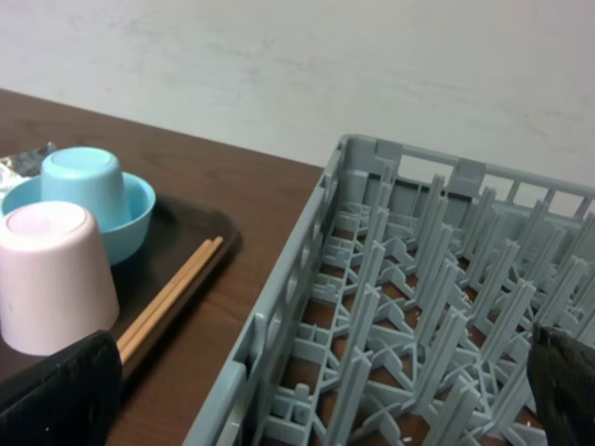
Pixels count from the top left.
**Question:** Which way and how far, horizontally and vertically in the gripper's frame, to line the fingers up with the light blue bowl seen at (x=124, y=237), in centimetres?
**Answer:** Left 15.8 cm, down 8.6 cm

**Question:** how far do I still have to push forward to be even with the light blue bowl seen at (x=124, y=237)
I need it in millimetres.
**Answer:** 227 mm

